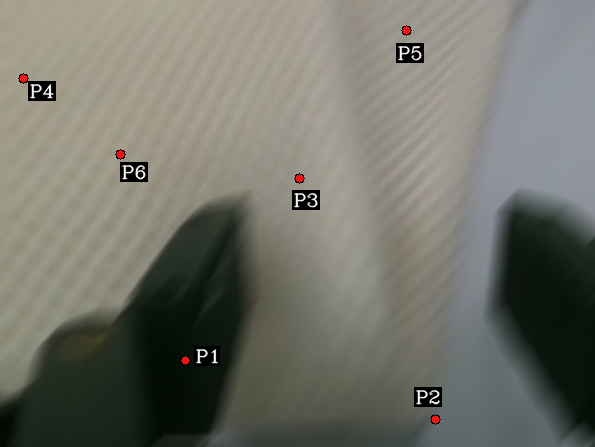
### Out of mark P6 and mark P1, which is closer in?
Mark P1

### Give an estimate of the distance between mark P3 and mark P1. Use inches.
2.3 inches

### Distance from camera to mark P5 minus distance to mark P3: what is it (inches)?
1.5 inches

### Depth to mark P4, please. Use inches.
5.9 inches

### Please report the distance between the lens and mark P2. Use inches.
5.1 inches

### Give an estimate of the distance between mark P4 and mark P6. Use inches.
1.7 inches

